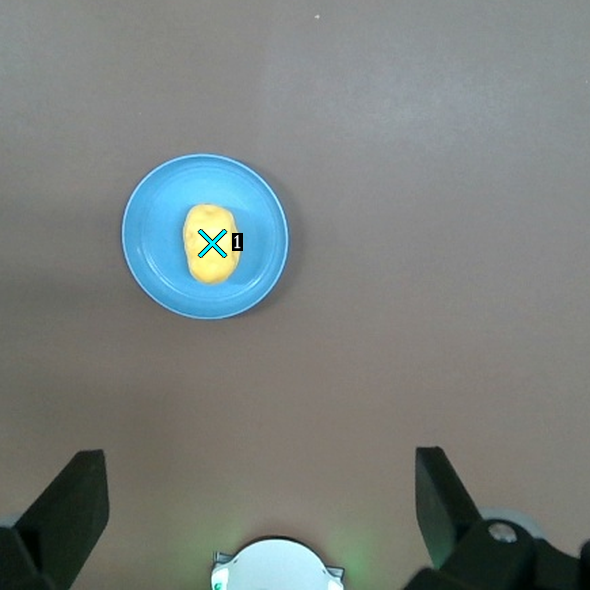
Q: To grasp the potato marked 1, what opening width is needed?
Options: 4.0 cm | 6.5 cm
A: 6.5 cm
